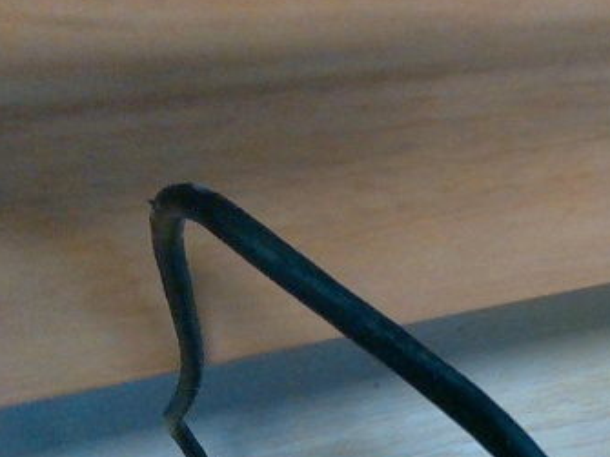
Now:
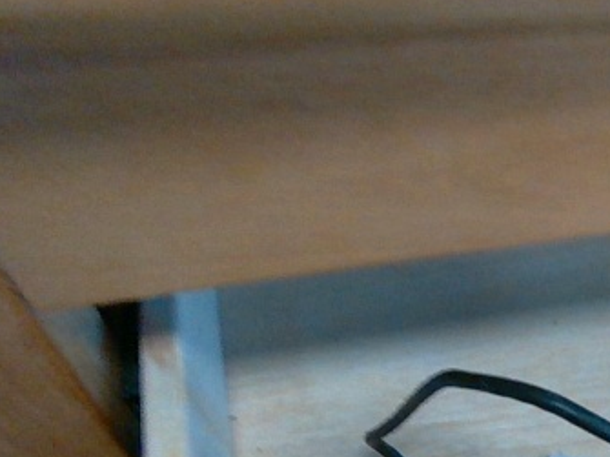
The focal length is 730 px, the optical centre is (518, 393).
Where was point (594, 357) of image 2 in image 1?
[418, 427]
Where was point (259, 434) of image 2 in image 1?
out of view
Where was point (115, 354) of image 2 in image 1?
out of view
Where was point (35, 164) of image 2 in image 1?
out of view
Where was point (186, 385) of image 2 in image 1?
out of view
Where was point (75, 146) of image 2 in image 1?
out of view
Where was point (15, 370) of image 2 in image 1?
out of view
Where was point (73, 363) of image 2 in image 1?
out of view
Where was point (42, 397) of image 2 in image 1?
out of view
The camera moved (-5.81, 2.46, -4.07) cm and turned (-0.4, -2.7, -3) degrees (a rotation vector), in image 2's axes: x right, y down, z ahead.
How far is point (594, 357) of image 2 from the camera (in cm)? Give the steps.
Match in image 1: (418, 427)
Lens distortion: small
Without the rotation = (418, 427) rotated by (0.4, 2.7, 3) degrees = (451, 417)
Shift in x = 451 − 594 = -143 px
Pixels from centre = 451 − 518 = -67 px
Depth = (focal length × move right − pixels from centre × move ahead) ÷ shift = (730 × (-5.81) − (-67) × (-4.07)) ÷ (-143) = (-4241.3 − 272.69) ÷ (-143) = -4513.99 ÷ (-143) = 31.6 cm
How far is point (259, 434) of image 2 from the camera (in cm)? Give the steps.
Match in image 1: out of view, so can't triangulate
Depth ≈ 27.2 cm
